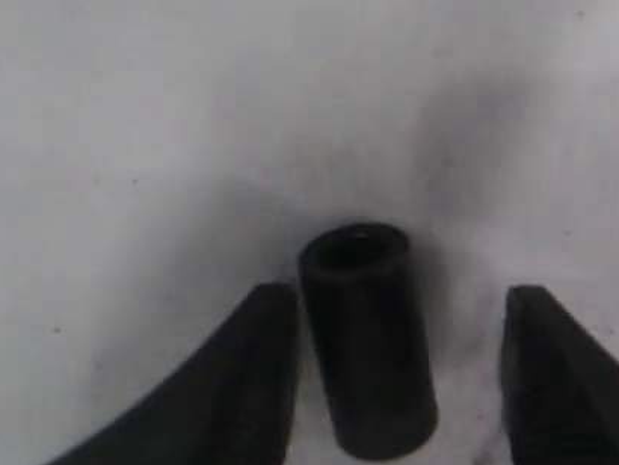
[request] What's the grasp width for the black sleeve at <367, 343>?
[reply] 1.8cm.
[request] How long is the black sleeve at <367, 343> in actual size?
[reply] 3.8cm.
